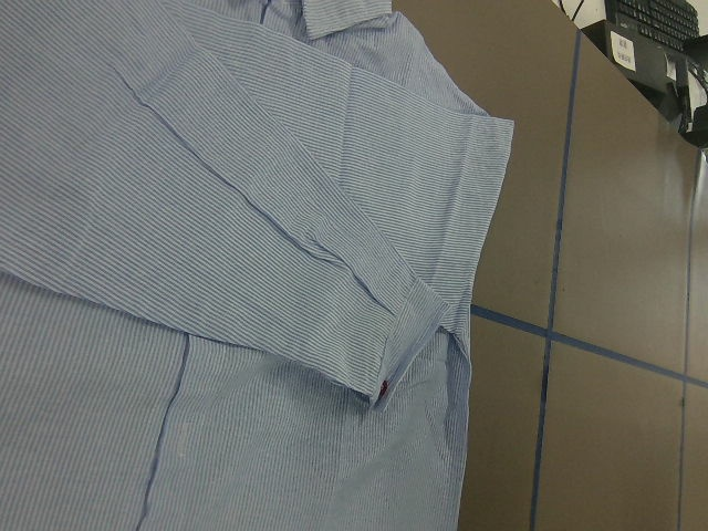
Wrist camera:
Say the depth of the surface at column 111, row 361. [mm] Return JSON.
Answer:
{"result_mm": 289}
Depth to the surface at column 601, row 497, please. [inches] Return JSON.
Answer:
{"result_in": 25.0}
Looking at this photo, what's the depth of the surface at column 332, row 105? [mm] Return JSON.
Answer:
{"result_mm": 401}
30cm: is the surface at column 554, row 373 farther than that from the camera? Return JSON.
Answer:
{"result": true}
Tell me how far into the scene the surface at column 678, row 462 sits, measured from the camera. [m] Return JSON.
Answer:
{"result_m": 0.788}
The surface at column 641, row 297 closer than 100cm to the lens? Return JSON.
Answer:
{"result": true}
